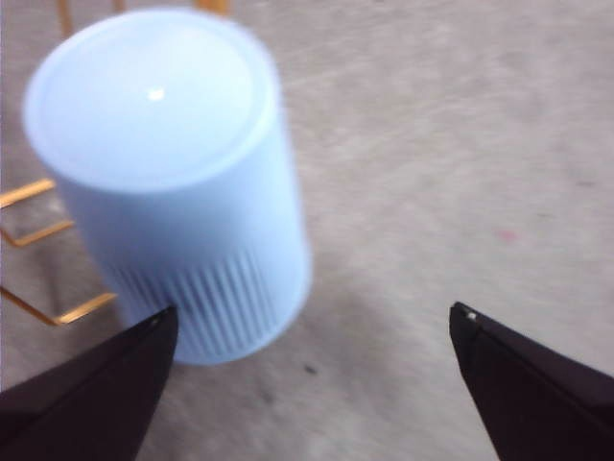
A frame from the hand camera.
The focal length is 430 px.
What is the depth value of pixel (x=474, y=34) (cm)?
41.7
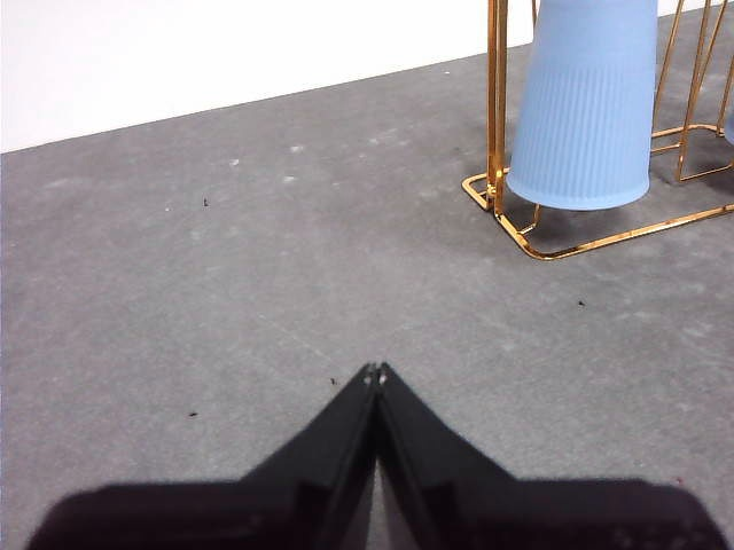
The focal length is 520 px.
What is the depth value of pixel (x=548, y=261) (cm)?
33.1
